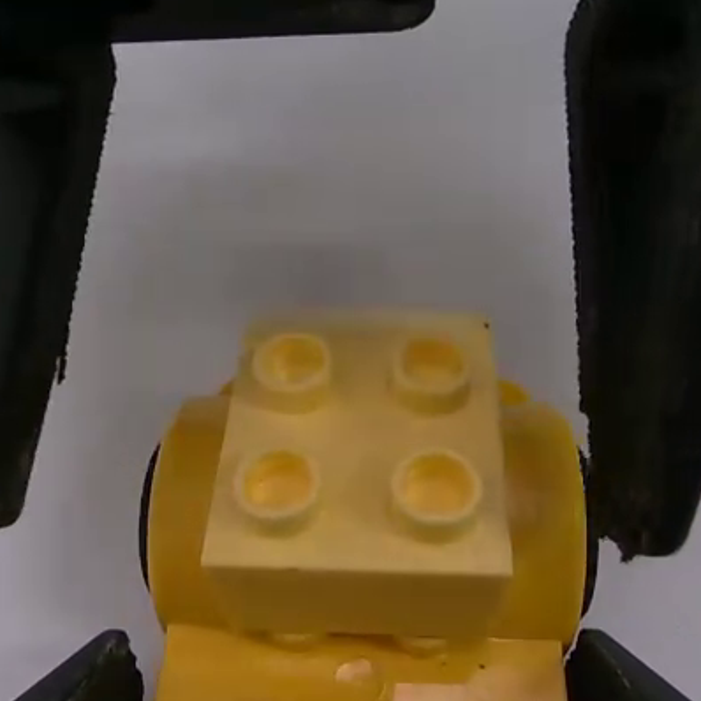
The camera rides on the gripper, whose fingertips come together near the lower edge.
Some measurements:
Operator: In the end effector's frame, what is the left/right and up/down move toward the pale yellow four-stud brick seen at 360,418?
Robot: 0.2cm right / 3.7cm up
Operator: Is the orange-yellow block seen at 194,682 sitting left or right of the fingertips?
Robot: left
